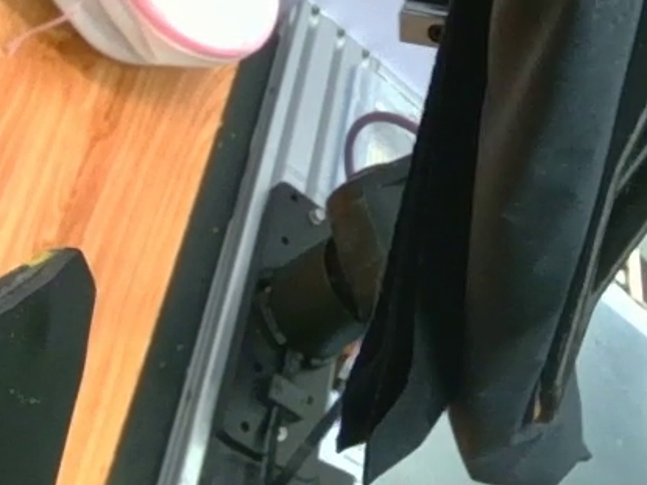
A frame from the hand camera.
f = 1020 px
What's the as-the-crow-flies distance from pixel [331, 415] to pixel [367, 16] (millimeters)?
Somewhere around 379 millimeters.

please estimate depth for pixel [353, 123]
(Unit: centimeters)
I'd say 80.3 centimeters.

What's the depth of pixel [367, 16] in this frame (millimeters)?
Close to 850 millimeters.

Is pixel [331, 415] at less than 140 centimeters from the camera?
yes

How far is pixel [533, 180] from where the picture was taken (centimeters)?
Pixel [533, 180] sits about 16.1 centimeters away.

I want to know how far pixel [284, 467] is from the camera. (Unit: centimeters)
58.3 centimeters.

